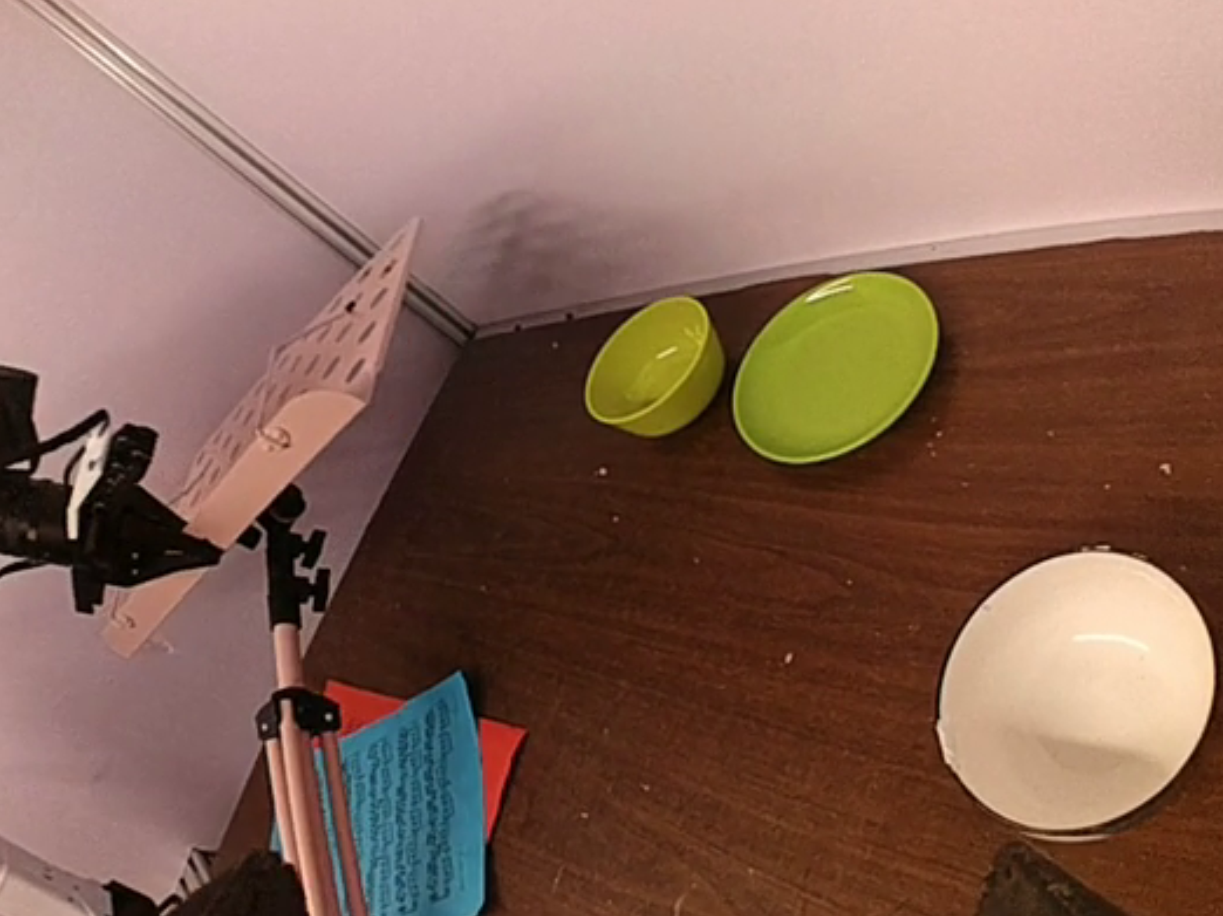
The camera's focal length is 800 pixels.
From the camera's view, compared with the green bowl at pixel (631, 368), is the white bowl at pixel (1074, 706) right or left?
Right.
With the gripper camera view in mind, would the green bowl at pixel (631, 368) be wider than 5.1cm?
Yes.
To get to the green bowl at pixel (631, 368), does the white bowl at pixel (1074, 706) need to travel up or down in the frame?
Up.
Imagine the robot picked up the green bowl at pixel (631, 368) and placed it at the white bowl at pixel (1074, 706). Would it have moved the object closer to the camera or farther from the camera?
Closer.
